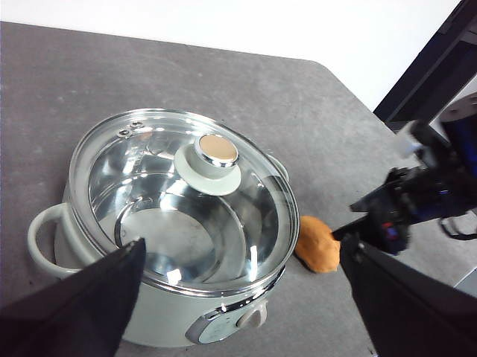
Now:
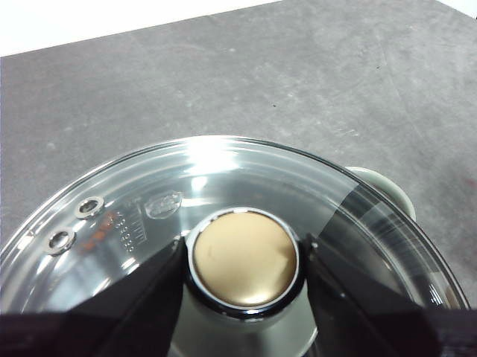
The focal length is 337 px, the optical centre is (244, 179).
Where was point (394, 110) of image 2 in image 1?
[298, 145]
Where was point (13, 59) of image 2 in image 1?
[30, 27]
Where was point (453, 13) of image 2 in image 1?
[353, 97]
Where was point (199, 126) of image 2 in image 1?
hidden
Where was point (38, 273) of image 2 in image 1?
[99, 151]
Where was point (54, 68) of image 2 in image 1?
[64, 45]
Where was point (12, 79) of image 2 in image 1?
[29, 43]
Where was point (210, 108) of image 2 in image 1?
[179, 108]
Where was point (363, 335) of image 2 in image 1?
on the gripper
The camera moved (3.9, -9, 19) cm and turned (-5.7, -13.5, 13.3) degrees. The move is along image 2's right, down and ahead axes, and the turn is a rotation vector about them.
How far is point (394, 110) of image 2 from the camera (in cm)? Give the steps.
Match in image 1: (298, 145)
Lens distortion: small
Without the rotation = (298, 145) rotated by (5.7, 13.5, -13.3) degrees = (371, 85)
Disparity in y = 85 - 110 = -25 px
Pixels from centre = 85 - 179 = -94 px
Depth = (focal length * move down - pixels from centre * move ahead) / disparity = (337 * (-9) - (-94) * 19) / (-25) = (-3033 - (-1786)) / (-25) = -1247 / (-25) = 49.9 cm
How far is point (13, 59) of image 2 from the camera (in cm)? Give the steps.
Match in image 1: (30, 27)
Lens distortion: small
Without the rotation = (30, 27) rotated by (5.7, 13.5, -13.3) degrees = (93, 48)
Disparity in x = 93 - 13 = 80 px
Pixels from centre = 93 - 244 = -151 px
Depth = (focal length * move right - pixels from centre * move ahead) / disparity = (337 * 3.9 - (-151) * 19) / 80 = (1314.3 - (-2869)) / 80 = 4183.3 / 80 = 52.3 cm
